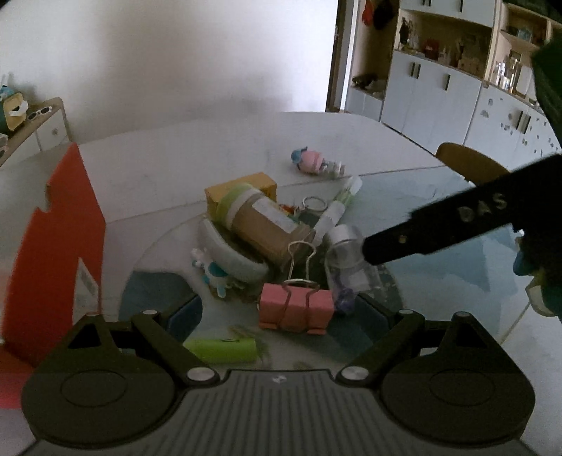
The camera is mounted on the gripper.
### Which is nearer to us in this shot, pixel <459, 141> or pixel <280, 366>?
pixel <280, 366>

### Report the point-to-point distance between pixel <346, 95> and pixel <492, 252>. I need it in mm. Roughly is fine.
3001 mm

### In terms of distance to the camera, which is greater: pixel <253, 363> or pixel <298, 189>?
pixel <298, 189>

### Need the farther of pixel <385, 280> and pixel <492, 252> from the camera.
pixel <492, 252>

### What's the camera's distance to pixel <346, 95>, in mm? Roughly is fine.
2707 mm

